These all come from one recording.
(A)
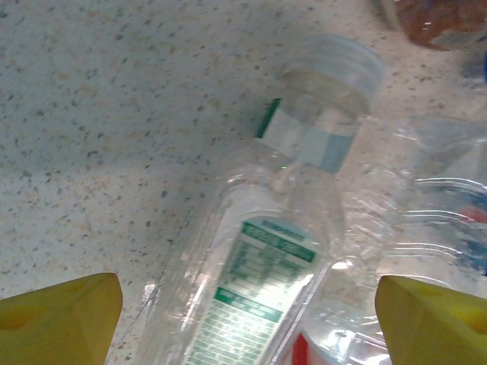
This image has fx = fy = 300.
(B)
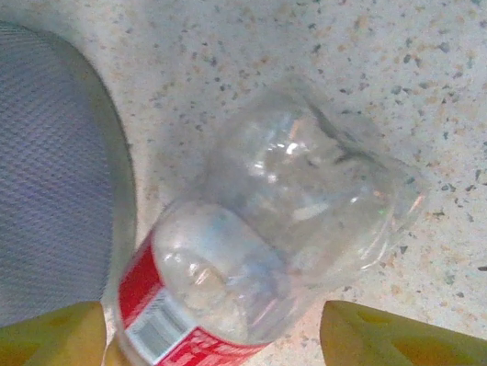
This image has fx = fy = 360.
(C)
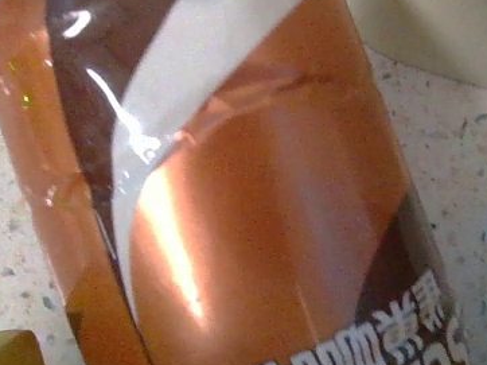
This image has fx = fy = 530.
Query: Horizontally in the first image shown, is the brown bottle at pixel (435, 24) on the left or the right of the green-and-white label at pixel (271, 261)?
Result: right
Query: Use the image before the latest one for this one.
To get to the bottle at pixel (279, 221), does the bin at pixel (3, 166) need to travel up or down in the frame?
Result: down
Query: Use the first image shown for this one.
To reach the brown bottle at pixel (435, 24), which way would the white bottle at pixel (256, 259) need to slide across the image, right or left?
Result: right
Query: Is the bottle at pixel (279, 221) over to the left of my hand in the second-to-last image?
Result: no
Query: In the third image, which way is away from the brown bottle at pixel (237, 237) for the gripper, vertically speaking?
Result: down
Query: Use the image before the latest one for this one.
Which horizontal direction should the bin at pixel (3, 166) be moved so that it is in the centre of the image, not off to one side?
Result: right
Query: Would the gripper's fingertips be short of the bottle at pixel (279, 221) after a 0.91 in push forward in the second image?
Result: yes
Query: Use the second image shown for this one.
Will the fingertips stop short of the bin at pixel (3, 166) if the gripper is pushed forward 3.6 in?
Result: no
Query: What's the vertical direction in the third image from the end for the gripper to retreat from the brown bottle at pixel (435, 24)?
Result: down
